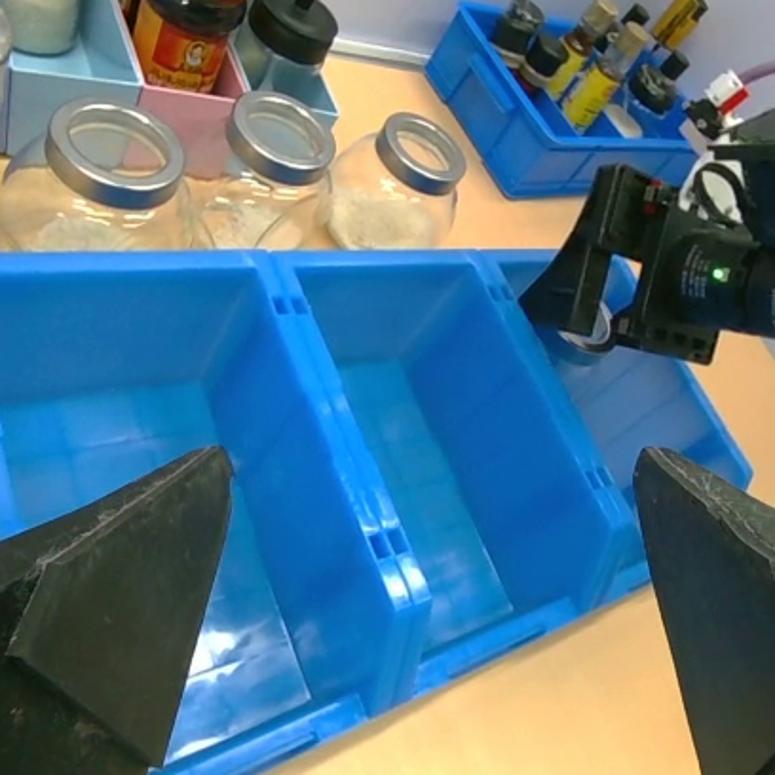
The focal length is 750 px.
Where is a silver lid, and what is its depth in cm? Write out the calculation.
Pixel: (276, 135)
Endpoints: (231, 115), (330, 164)
Size in pixels = √((330 − 231)² + (164 − 115)²) = 110 px
True size ≈ 6.5 cm
Depth = focal length × true size ÷ size in pixels = 750 × 6.5 ÷ 110 = 44.3 cm
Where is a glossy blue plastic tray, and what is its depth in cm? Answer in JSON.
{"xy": [432, 458], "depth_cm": 52.3}
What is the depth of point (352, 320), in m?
0.477
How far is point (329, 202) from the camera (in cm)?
52.0
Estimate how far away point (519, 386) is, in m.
0.464
